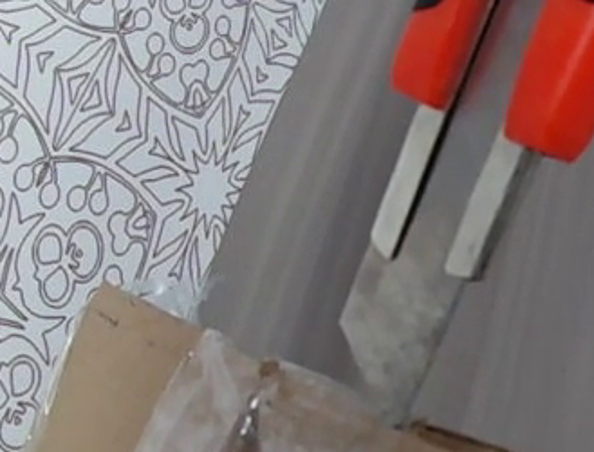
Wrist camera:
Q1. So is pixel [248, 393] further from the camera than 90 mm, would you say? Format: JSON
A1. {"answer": true}

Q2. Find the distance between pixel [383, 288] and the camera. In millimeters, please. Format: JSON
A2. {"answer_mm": 104}

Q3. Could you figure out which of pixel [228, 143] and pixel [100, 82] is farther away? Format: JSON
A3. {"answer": "pixel [228, 143]"}

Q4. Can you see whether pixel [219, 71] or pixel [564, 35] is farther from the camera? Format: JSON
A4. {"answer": "pixel [219, 71]"}

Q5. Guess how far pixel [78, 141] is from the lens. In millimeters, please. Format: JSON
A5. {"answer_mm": 402}

